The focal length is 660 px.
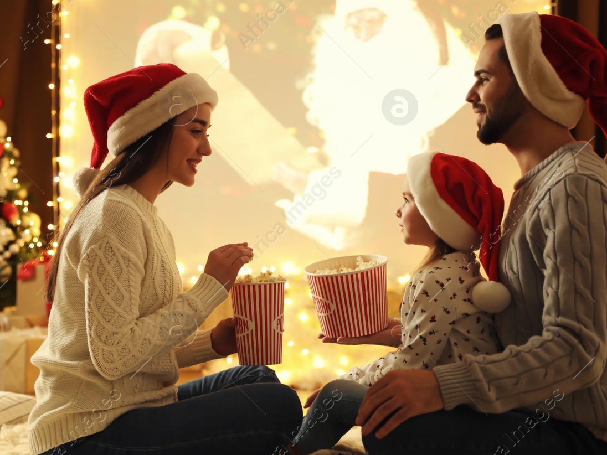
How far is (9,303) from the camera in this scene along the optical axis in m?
3.89

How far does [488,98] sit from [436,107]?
2.15m

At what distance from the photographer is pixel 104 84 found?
162cm

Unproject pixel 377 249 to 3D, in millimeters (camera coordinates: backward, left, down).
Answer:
(-3635, -410, 123)

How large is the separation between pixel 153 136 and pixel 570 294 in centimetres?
102

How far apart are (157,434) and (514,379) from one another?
722 millimetres

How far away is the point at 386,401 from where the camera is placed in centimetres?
122

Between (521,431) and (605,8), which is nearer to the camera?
(521,431)

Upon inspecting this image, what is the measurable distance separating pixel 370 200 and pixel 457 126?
632mm

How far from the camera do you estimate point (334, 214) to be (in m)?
3.63

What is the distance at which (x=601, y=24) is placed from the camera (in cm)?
433

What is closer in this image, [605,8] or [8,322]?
[8,322]

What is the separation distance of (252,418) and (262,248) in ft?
7.23

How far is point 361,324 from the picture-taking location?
161 centimetres

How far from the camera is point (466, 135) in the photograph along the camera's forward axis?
3642 mm

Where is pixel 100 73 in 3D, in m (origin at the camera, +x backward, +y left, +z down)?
(-3.61, 1.13, -0.85)

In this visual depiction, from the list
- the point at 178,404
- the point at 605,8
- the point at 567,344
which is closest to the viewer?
the point at 567,344

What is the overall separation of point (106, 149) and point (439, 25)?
2502 millimetres

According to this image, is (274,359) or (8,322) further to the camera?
(8,322)

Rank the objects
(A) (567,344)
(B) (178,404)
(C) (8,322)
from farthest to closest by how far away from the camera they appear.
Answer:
1. (C) (8,322)
2. (B) (178,404)
3. (A) (567,344)

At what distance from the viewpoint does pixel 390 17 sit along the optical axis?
3.66 m

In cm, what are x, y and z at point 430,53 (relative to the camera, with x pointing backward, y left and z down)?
(-364, -70, -96)

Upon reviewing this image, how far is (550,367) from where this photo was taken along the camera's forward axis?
119 centimetres
